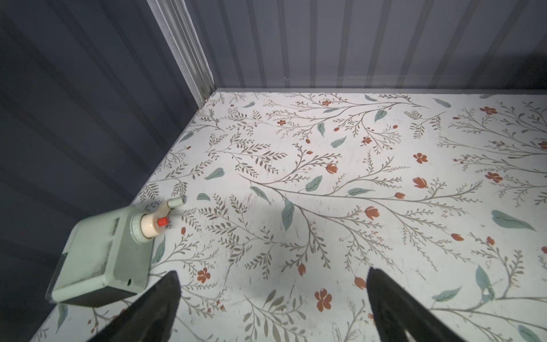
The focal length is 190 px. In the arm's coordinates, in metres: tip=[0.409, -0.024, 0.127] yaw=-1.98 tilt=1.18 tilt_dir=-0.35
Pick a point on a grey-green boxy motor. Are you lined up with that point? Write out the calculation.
Grey-green boxy motor: at (109, 251)
Where the gripper would land, going straight down: (289, 312)
Gap right in the image ~ -0.166 m
Gap up in the image ~ 0.044 m
Image right, in the arm's axes = (cos(yaw), sin(yaw)) = (cos(-1.98), sin(-1.98)) = (-0.398, -0.917)
Image up, in the arm's axes = (-sin(yaw), cos(yaw)) = (0.917, -0.398)
Move = gap right * image right + gap up * image up = -0.166 * (-0.398, -0.917) + 0.044 * (0.917, -0.398) = (0.106, 0.135) m
Goal = tip + move = (0.409, -0.024) + (0.106, 0.135) = (0.515, 0.111) m
Length of the move = sqrt(0.106**2 + 0.135**2) = 0.172 m
Lined up (within 0.02 m)? 0.172 >= 0.02, so no
